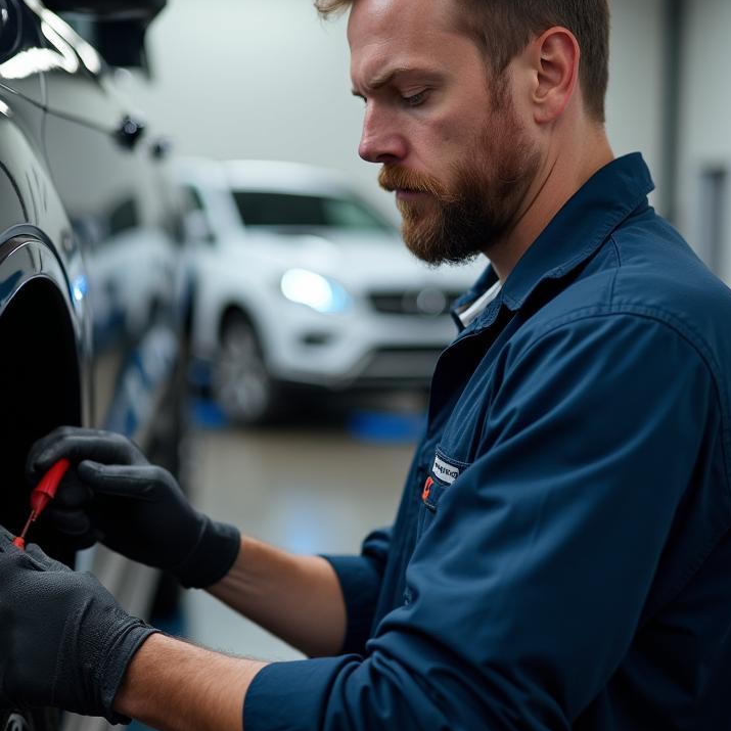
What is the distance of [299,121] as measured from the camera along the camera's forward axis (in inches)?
473

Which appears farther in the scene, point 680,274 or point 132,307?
point 132,307

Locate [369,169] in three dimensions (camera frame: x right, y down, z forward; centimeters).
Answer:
(4, -210, 1258)

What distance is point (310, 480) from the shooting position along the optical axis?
206 inches

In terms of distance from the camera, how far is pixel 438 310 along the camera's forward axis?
20.8 ft

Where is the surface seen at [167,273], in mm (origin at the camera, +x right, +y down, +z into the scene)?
(-449, -208, 2645)

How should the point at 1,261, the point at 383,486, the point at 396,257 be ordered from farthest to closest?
1. the point at 396,257
2. the point at 383,486
3. the point at 1,261

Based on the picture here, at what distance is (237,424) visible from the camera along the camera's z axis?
6.89 meters

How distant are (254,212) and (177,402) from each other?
426 centimetres

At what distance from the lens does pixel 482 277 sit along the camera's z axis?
1520 millimetres

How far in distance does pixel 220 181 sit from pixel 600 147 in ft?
20.8

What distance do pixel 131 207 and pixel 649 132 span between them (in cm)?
1174

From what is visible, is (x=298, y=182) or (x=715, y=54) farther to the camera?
(x=715, y=54)

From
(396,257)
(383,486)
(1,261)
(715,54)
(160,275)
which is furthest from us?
(715,54)

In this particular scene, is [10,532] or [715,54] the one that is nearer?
[10,532]

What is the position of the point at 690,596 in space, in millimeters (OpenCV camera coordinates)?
(276, 197, 1017)

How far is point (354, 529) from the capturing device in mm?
4343

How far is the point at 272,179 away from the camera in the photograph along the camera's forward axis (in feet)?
25.0

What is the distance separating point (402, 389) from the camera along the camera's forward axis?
6.42 metres

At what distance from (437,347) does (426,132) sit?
515 centimetres

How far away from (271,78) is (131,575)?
10.4 metres

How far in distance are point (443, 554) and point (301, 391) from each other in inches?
221

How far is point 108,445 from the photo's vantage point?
53.5 inches
